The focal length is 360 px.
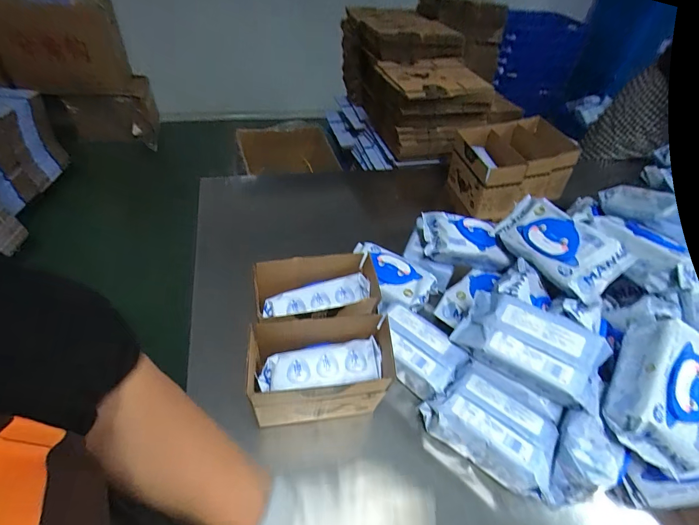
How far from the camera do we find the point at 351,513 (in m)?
0.326

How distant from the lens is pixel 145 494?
275 millimetres

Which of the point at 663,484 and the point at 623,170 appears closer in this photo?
the point at 663,484

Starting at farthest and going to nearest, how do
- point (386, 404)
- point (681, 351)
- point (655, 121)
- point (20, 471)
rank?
point (655, 121) → point (386, 404) → point (681, 351) → point (20, 471)

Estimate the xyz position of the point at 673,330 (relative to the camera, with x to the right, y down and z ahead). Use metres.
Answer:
(0.473, 0.100, 0.526)

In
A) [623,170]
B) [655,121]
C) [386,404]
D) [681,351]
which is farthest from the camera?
[623,170]

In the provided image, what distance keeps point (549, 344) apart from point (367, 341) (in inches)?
10.79

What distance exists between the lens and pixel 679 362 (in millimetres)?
502

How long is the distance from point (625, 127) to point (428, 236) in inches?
39.31

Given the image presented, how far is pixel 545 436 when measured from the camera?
52.1 cm

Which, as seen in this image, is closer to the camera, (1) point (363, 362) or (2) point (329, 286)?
(1) point (363, 362)

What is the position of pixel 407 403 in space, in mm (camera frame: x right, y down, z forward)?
(104, 254, 650)

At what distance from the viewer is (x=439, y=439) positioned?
57.7 cm

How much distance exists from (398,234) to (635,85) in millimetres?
917

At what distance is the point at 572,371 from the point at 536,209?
305mm

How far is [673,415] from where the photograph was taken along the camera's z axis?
48.8 centimetres

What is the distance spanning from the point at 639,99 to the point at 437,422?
4.175 feet

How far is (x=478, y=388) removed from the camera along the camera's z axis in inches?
22.46

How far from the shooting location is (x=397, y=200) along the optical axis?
4.333ft

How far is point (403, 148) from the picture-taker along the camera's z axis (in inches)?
43.89

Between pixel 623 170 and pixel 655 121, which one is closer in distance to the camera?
pixel 655 121

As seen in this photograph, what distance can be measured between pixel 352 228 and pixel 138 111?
1531 mm

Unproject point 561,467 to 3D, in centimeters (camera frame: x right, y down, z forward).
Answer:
(29.5, 28.5, 50.0)
